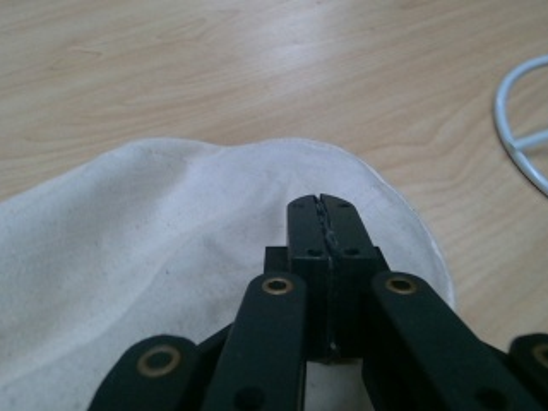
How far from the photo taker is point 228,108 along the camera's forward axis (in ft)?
0.700

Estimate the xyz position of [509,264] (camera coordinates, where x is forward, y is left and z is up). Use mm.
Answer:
(168, -108, -27)

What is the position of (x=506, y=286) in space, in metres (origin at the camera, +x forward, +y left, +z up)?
(0.163, -0.103, -0.036)

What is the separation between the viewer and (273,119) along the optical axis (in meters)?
0.210

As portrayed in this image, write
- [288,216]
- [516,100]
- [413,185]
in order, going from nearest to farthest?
1. [288,216]
2. [413,185]
3. [516,100]

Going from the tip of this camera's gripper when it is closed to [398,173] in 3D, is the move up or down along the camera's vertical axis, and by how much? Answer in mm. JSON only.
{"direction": "up", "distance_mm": 23}

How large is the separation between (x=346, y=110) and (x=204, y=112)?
0.082 meters

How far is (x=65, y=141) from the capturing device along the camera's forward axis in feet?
0.656

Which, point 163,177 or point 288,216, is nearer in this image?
point 288,216

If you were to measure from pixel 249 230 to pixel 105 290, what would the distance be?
6.3 centimetres

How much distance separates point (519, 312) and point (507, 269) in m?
0.019

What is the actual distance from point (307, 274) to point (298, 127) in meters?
0.138

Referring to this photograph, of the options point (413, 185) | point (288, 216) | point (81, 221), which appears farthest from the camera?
point (413, 185)

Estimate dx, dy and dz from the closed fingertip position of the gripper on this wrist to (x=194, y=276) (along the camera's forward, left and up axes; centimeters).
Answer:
(3.2, 4.3, -2.1)

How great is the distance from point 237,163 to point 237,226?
0.036 metres

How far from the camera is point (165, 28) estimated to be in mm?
249

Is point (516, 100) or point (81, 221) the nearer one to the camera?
point (81, 221)

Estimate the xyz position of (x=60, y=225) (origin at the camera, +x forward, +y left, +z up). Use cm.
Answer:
(15.4, 8.9, -0.8)

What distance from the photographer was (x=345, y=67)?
0.233m

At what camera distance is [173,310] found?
0.132m

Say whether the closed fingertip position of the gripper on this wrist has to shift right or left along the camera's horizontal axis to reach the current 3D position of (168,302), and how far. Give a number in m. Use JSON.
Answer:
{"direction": "left", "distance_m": 0.050}

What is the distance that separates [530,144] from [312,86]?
0.123 metres

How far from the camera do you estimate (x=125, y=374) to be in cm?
5.5

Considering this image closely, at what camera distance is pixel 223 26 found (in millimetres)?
251

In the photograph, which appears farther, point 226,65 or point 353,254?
point 226,65

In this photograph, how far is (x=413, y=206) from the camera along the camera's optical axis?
0.182 meters

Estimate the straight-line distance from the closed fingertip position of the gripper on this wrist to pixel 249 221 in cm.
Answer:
5.7
